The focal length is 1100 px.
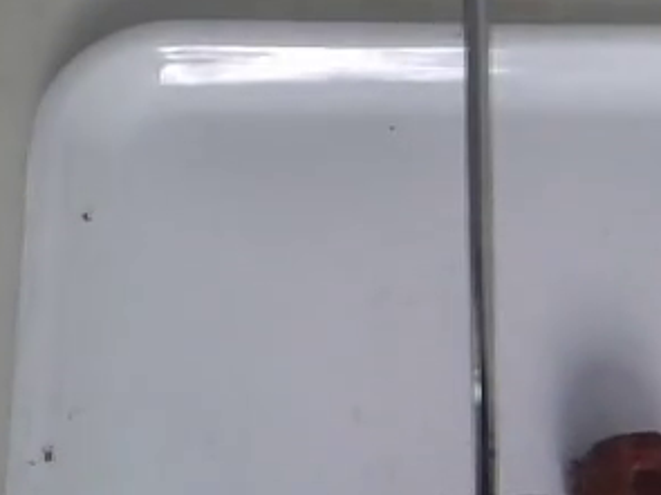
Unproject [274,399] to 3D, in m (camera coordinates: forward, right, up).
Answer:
(0.240, -0.012, -0.033)

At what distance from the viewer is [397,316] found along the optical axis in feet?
0.811

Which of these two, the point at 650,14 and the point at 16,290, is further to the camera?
the point at 650,14

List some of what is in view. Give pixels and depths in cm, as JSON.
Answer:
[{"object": "white tray", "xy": [314, 189], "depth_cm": 25.9}, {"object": "metal skewer", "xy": [473, 119], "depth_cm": 26.5}]

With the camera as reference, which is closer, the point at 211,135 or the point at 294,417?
the point at 294,417

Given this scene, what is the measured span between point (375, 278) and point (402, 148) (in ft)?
0.111

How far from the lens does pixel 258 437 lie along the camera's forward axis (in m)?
0.237

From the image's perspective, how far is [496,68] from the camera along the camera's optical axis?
26.7 centimetres

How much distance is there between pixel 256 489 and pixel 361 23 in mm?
113

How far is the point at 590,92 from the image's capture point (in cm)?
26.8

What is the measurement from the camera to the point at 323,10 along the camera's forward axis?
10.99 inches

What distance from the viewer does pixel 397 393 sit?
9.47 inches

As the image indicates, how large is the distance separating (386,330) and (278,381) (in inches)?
1.03

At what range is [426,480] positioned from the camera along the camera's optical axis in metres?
0.233

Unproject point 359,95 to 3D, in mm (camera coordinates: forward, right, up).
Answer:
(268, 7, 37)

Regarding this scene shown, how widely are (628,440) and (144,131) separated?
0.426 ft

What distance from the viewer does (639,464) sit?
21.3cm
